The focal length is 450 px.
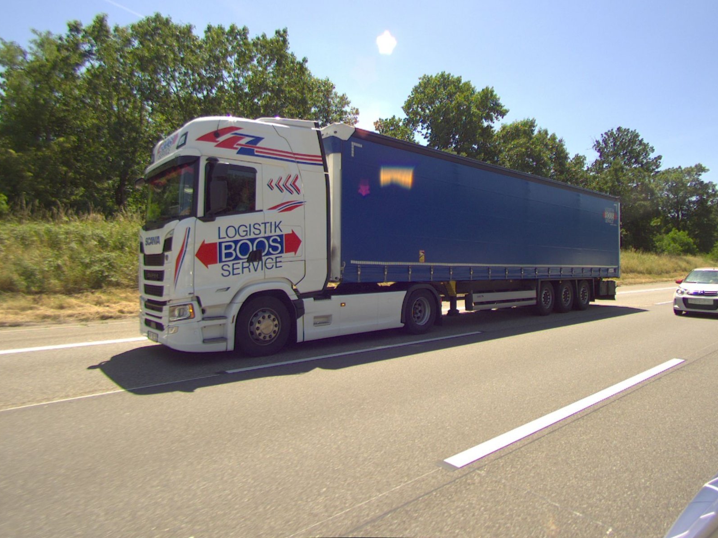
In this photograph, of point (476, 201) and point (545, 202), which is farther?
point (545, 202)

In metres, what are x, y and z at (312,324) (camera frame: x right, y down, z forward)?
(-0.81, 0.93, 7.80)

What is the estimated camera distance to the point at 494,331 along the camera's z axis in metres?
9.72

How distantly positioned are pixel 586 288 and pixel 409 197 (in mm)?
9030

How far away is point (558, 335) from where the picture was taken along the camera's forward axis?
30.5ft

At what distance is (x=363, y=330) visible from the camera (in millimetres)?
8514

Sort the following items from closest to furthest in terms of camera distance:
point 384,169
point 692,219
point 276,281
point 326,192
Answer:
point 276,281
point 326,192
point 384,169
point 692,219

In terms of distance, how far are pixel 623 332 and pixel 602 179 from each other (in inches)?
2265

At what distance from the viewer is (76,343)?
8767 mm

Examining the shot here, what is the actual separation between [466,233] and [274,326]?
17.7ft

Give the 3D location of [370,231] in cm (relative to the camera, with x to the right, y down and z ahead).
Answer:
(23, -71, 863)

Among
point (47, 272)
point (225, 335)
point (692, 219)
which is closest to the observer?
point (225, 335)

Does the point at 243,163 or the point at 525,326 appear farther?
the point at 525,326

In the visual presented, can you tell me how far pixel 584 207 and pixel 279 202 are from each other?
1151 centimetres

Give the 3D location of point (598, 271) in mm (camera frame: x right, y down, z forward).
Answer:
(8350, 66, 15459)

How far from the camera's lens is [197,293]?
7.22 m

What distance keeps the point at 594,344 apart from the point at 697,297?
7725mm

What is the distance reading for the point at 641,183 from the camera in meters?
58.3

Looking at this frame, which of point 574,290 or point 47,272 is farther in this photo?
point 574,290

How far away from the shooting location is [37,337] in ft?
29.8

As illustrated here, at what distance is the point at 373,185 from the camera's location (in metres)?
8.63

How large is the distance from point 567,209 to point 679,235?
7315 centimetres

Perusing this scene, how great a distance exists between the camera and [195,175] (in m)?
7.79
